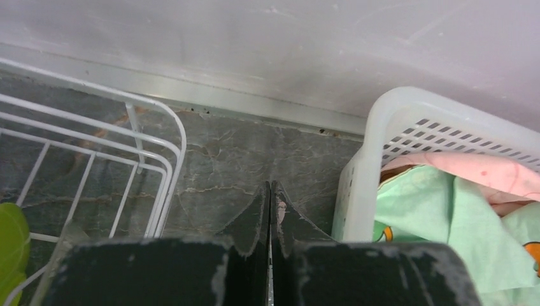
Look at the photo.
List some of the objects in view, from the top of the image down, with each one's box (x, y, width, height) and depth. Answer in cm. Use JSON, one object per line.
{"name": "white plastic basket", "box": [332, 87, 208, 155], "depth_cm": 19.9}
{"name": "pink cloth", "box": [382, 152, 158, 63], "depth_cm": 21.4}
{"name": "green cloth", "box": [373, 165, 167, 141], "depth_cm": 23.0}

